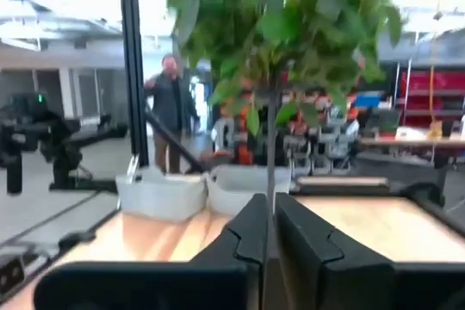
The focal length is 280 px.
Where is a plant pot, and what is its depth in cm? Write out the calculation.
Location: (167, 198)
Edge pixels: (117, 188), (206, 201)
Apparent span = √((206 - 117)² + (201 - 188)²) = 90 px
Physical span ≈ 20.2 cm
Depth = focal length × physical span / apparent span = 280 × 20.2 / 90 = 62.8 cm
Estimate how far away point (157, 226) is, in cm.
57.9
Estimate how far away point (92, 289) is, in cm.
3.5
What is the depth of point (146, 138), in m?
0.756
